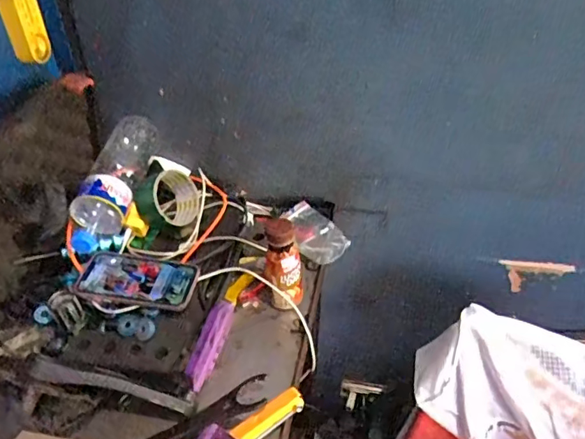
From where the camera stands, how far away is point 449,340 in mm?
816

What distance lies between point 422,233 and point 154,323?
1.723 feet

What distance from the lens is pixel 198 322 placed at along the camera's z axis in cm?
66.1

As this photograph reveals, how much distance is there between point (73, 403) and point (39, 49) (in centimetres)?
47.5

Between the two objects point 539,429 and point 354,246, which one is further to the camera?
point 354,246

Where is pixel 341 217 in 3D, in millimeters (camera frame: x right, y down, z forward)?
(92, -4, 937)

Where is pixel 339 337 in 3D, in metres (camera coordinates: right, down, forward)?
(0.109, 0.277, 1.177)

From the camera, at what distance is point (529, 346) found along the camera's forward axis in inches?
30.44

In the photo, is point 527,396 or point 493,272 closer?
point 527,396

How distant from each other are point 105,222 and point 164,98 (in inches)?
9.27

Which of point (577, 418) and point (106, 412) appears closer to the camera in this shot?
point (106, 412)

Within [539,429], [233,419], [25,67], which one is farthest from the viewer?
[539,429]

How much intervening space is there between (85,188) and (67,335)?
0.206m

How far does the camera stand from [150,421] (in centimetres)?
63.2

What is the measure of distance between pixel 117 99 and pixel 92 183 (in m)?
0.196

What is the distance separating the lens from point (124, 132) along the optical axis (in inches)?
34.70

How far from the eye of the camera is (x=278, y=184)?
3.012ft

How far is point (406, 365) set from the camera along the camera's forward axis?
3.919 ft

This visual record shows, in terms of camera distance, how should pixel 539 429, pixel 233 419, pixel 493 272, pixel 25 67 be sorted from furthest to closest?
pixel 493 272, pixel 539 429, pixel 25 67, pixel 233 419

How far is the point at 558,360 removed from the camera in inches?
29.93

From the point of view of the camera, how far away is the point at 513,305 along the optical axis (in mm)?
991

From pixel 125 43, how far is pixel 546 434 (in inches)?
35.31

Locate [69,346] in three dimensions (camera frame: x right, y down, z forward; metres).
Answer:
(-0.284, 0.162, 0.657)
